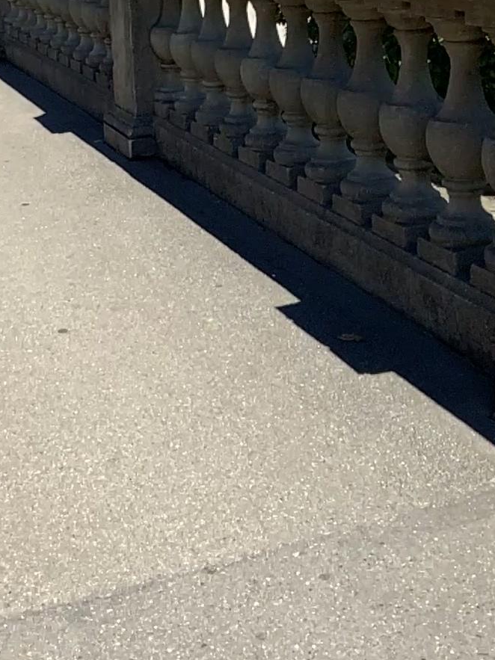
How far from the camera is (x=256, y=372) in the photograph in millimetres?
3210

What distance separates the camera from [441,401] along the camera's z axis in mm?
3043

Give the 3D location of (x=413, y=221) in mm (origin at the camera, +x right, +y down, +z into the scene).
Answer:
(474, -312, 3470)

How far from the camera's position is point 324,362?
326 centimetres

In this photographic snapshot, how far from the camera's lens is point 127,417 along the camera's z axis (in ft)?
9.78

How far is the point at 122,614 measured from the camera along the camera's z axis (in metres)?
2.27

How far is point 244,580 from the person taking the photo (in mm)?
2356

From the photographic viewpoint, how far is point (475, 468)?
2727 millimetres

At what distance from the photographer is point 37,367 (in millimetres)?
3277

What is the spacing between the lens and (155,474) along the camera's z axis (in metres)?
2.72
